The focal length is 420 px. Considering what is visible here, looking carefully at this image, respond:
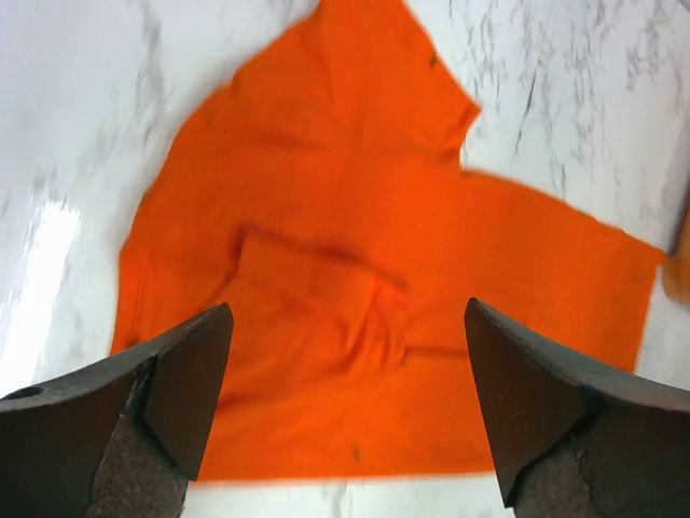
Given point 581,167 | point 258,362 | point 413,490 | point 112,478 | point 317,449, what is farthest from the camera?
point 581,167

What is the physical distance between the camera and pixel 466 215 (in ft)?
1.306

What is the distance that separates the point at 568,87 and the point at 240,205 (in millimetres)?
372

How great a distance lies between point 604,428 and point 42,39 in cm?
32.5

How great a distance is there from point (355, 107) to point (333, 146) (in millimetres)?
38

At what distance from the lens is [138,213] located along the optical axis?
0.901ft

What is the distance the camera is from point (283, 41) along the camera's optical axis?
0.304 meters

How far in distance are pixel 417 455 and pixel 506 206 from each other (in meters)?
0.257

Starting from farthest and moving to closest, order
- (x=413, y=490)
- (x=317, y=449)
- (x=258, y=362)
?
(x=413, y=490)
(x=317, y=449)
(x=258, y=362)

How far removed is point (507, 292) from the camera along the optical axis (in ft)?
1.422

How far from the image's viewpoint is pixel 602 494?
0.231 feet

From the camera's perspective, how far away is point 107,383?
7.9 cm

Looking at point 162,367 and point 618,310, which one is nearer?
point 162,367

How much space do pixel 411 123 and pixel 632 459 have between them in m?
0.333

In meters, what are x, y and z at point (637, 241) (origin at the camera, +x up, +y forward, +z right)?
(0.025, 0.527, 0.361)

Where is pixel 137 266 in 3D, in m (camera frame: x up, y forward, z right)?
(-0.004, 0.277, -0.141)

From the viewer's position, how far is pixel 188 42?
280 mm

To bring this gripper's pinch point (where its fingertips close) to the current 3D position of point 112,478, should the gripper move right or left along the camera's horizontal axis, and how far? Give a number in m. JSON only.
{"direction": "left", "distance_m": 0.041}

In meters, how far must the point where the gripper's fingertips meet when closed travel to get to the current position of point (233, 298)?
0.176

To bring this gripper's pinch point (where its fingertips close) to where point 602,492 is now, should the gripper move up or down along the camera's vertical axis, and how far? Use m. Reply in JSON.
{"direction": "down", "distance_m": 0.020}

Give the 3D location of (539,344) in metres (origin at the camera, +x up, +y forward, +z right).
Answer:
(-0.020, 0.101, 0.045)

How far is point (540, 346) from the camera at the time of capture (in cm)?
9.9

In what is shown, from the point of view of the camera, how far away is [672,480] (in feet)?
0.186

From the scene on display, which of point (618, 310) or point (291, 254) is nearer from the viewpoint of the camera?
point (291, 254)

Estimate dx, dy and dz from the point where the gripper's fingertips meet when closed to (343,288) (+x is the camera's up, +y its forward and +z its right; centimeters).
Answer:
(-0.4, 19.1, -0.4)

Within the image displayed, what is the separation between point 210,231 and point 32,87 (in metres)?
0.130

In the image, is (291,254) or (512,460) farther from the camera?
(291,254)
